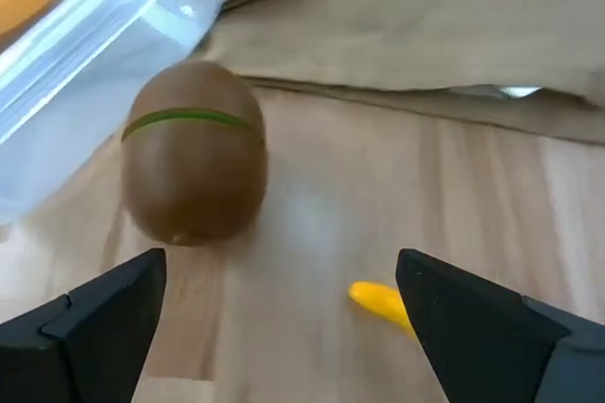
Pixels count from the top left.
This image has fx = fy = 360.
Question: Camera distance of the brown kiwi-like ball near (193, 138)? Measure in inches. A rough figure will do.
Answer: Looks like 4 in.

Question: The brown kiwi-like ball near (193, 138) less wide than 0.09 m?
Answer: yes

